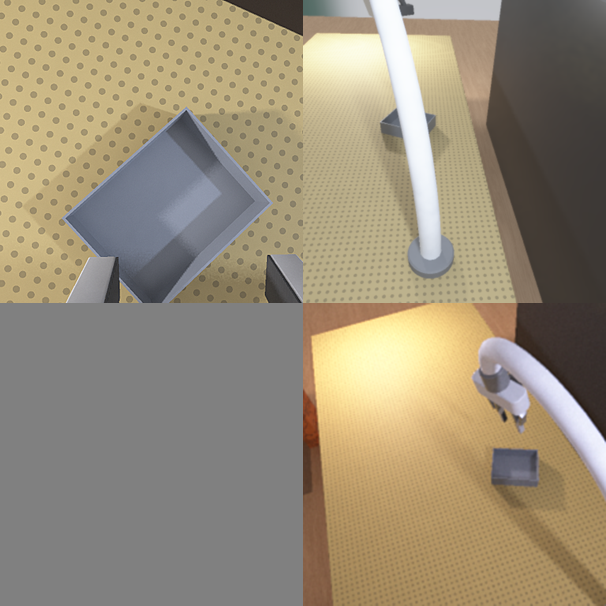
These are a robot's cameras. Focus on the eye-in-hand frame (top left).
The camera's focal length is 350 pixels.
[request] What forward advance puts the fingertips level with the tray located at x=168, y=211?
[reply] 209 mm.
